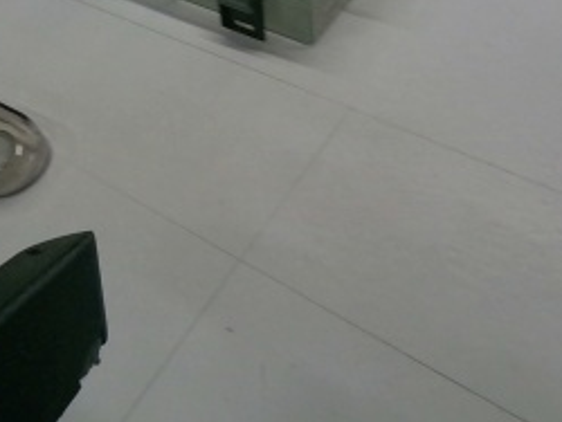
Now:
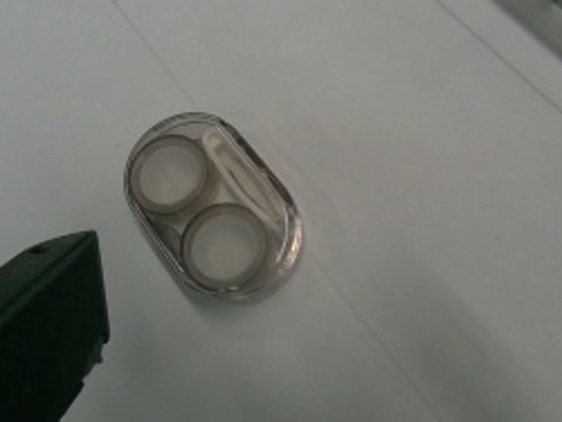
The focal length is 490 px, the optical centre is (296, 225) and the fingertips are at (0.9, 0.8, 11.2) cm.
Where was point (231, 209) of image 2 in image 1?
out of view
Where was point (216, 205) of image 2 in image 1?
out of view
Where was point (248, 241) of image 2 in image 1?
[3, 147]
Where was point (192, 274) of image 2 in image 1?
out of view
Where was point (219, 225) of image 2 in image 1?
out of view
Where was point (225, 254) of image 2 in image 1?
out of view
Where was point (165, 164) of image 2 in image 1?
out of view
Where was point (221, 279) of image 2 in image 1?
out of view
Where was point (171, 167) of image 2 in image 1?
out of view
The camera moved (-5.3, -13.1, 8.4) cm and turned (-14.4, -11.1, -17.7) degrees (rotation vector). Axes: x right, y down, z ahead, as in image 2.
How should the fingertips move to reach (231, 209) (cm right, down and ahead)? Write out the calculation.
In image 1: out of view, so can't triangulate
Depth by eye ≈ 14.4 cm
Right of the camera = (x - centre x) × depth / focal length = (231 - 296) × 14.4 / 490 = -1.9 cm
Down from the camera = (y - centre y) × depth / focal length = (209 - 225) × 14.4 / 490 = -0.5 cm
From the fingertips = (right, down, depth) - fingertips = (-1.9, -0.5, 14.4) - (0.9, 0.8, 11.2) = (-2.8, -1.3, 3.2) cm
Would the fingertips close on that exact spot? no
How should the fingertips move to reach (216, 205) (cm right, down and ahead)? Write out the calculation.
In image 1: out of view, so can't triangulate
Depth by eye ≈ 14.5 cm
Right of the camera = (x - centre x) × depth / focal length = (216 - 296) × 14.5 / 490 = -2.4 cm
Down from the camera = (y - centre y) × depth / focal length = (205 - 225) × 14.5 / 490 = -0.6 cm
From the fingertips = (right, down, depth) - fingertips = (-2.4, -0.6, 14.5) - (0.9, 0.8, 11.2) = (-3.3, -1.4, 3.3) cm
Would the fingertips close on that exact spot? no
